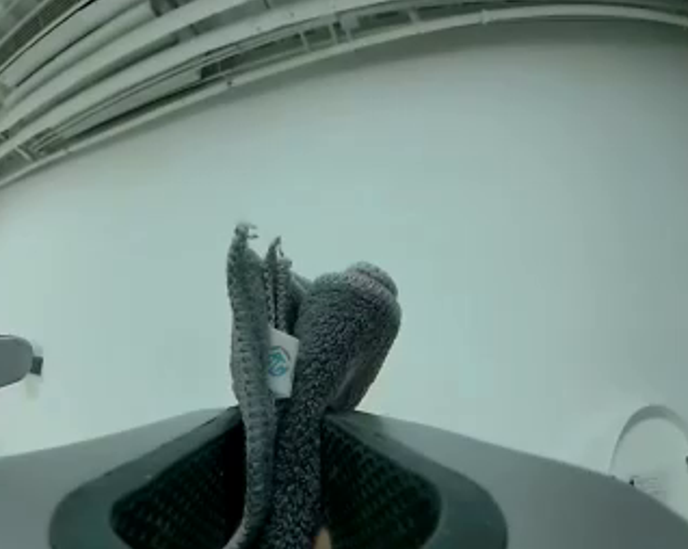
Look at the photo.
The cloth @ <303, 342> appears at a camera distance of 10.2 cm.
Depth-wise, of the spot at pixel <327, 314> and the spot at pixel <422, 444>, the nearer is the spot at pixel <422, 444>.
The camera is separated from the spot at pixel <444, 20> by 120.9 cm.
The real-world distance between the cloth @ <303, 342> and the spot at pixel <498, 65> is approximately 169.3 cm.
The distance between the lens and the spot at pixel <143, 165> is 153.1 cm.
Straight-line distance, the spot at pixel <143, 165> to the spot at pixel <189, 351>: 112.3 cm.
